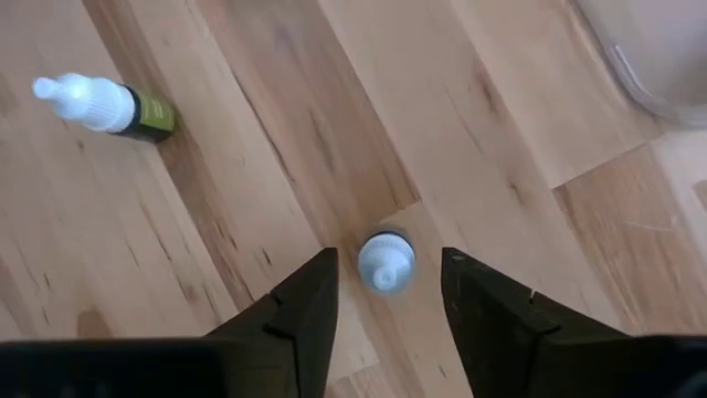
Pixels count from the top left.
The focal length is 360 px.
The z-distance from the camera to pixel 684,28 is 5 inches.
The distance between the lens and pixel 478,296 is 3 inches.
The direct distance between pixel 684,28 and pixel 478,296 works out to 5 inches.
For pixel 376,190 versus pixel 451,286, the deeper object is pixel 376,190.
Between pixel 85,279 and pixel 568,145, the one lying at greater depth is pixel 85,279.
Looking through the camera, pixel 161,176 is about 6 inches away.
